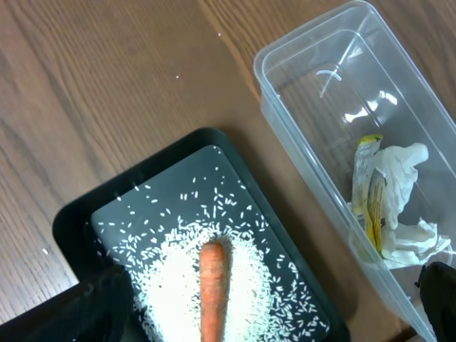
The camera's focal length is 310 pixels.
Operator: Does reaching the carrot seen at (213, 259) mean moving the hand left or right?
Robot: Left.
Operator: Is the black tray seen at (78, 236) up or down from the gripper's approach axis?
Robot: Down.
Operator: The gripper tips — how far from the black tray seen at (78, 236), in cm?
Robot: Around 30.0 centimetres.
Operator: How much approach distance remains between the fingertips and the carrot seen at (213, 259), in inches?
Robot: Around 6.7 inches.
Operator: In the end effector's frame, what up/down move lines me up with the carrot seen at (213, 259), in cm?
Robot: 14.5 centimetres down.
